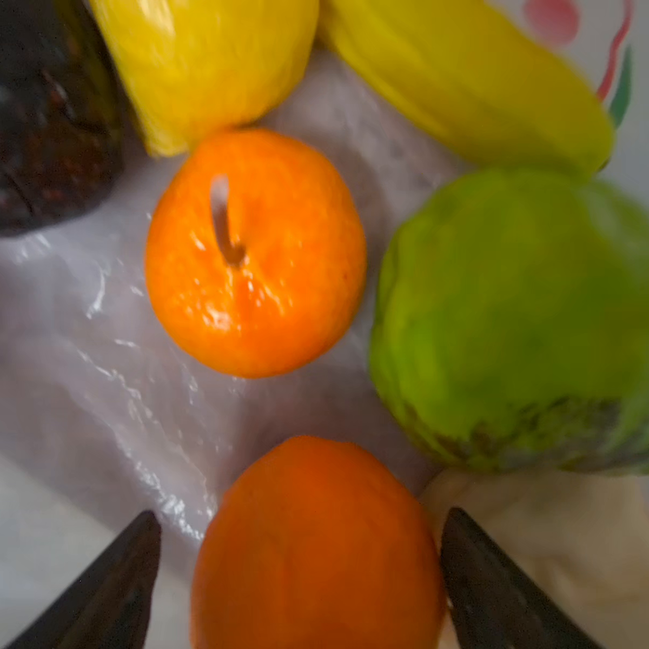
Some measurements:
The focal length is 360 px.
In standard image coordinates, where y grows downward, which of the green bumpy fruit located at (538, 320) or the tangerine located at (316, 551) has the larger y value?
the tangerine

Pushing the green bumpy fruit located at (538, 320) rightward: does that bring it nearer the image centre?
no

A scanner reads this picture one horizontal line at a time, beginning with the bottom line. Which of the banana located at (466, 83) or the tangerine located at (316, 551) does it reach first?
the tangerine

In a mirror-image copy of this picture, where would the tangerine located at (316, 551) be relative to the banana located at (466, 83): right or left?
right

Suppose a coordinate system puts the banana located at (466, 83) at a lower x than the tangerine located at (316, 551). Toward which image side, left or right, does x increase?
left

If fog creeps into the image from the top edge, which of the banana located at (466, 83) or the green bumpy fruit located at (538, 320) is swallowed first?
the banana

